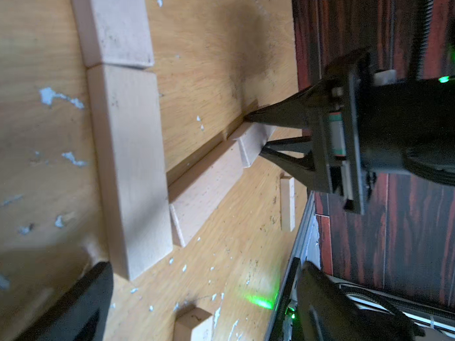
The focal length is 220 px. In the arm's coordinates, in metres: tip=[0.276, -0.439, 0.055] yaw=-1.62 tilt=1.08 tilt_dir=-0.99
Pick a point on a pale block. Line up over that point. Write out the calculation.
Pale block: at (123, 88)
Where the gripper would land: (152, 257)
Error right in the image ≈ -0.022 m
Error up in the image ≈ 0.074 m
Image right, in the arm's axes = (cos(yaw), sin(yaw)) = (cos(-1.62), sin(-1.62)) = (-0.049, -0.999)
Image up, in the arm's axes = (-sin(yaw), cos(yaw)) = (0.999, -0.049)
Move = error right × image right + error up × image up = -0.022 × (-0.049, -0.999) + 0.074 × (0.999, -0.049) = (0.075, 0.018) m
Target = tip + move = (0.276, -0.439) + (0.075, 0.018) = (0.351, -0.421) m
Distance to move = √(0.075² + 0.018²) = 0.077 m
Lined up already (within 0.02 m)? 0.077 ≥ 0.02, so no
